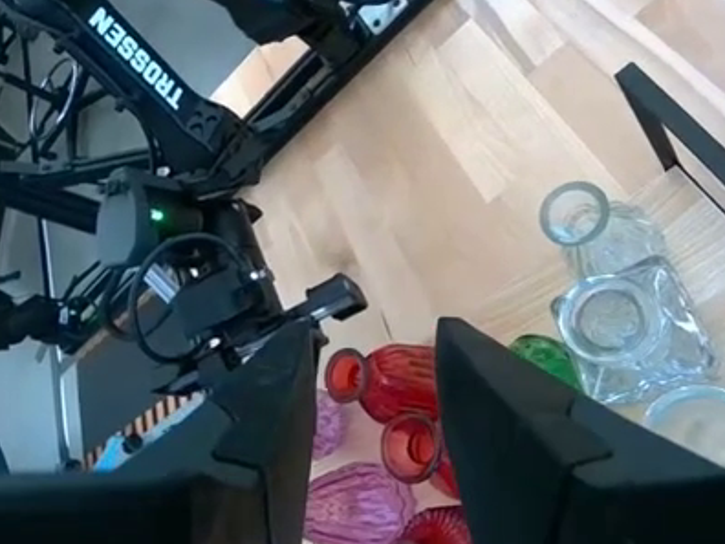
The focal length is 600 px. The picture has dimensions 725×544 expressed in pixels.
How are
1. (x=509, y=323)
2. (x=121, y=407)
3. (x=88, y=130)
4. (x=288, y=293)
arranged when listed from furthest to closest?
(x=88, y=130), (x=121, y=407), (x=288, y=293), (x=509, y=323)

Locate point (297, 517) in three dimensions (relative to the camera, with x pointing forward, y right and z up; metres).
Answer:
(0.080, -0.009, -0.033)

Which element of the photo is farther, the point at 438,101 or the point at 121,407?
the point at 121,407

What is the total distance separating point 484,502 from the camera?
0.085m

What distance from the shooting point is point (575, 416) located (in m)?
0.070

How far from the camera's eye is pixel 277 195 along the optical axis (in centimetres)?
72.1

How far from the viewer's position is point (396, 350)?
0.445 meters

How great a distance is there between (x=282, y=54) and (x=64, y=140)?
249.8 cm

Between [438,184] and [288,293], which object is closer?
[438,184]

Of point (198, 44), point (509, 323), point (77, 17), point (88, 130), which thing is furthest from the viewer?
point (88, 130)

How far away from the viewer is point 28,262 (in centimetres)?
279.9

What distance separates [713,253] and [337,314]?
0.851ft

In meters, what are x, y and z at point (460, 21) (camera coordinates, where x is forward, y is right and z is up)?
(0.619, 0.102, 0.263)

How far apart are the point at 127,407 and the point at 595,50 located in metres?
1.970

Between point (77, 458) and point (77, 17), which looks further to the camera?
point (77, 458)

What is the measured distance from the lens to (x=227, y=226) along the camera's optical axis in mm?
474

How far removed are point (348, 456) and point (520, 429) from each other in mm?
467

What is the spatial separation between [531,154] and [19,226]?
10.230 ft

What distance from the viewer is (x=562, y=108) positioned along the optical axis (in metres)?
0.527

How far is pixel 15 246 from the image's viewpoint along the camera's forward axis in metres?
2.904

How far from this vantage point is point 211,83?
87.95 inches

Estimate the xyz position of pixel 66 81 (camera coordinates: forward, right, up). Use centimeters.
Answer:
(288.8, -152.7, 98.4)

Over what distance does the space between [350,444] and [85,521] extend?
50.2 cm
